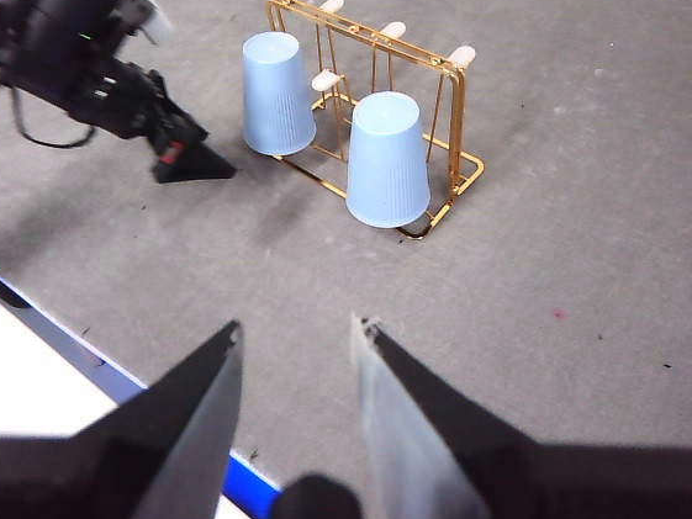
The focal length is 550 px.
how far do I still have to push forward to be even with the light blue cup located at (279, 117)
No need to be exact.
Still 17 in.

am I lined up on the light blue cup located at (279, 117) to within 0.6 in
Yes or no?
no

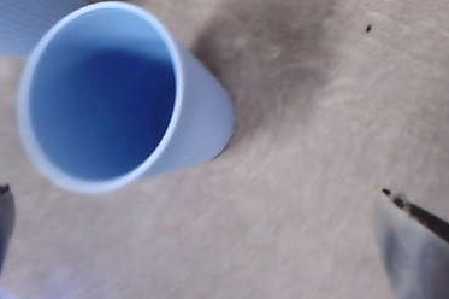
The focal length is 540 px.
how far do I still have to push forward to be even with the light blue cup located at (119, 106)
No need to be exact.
Still 7 in.

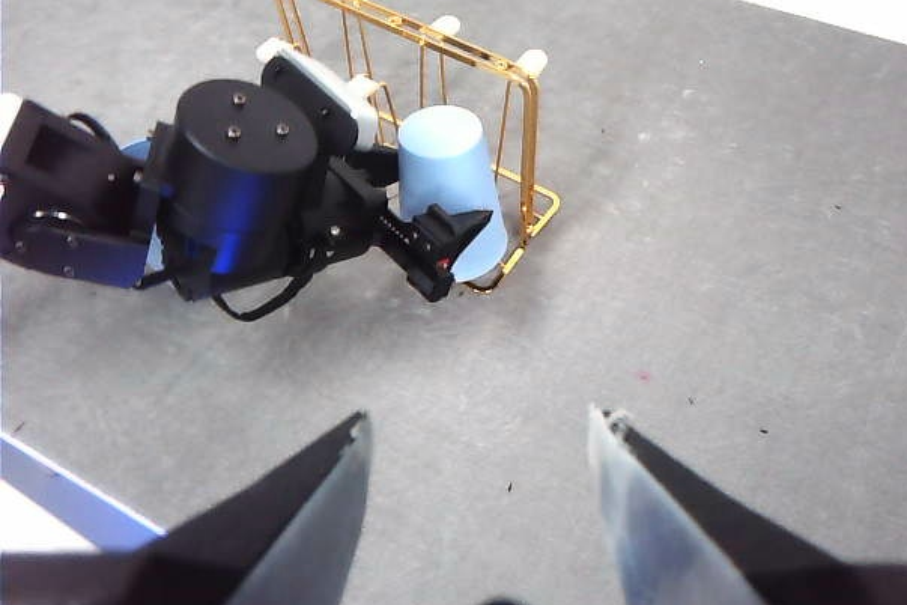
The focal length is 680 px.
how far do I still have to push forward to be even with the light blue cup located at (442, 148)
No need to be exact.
Still 13 in.

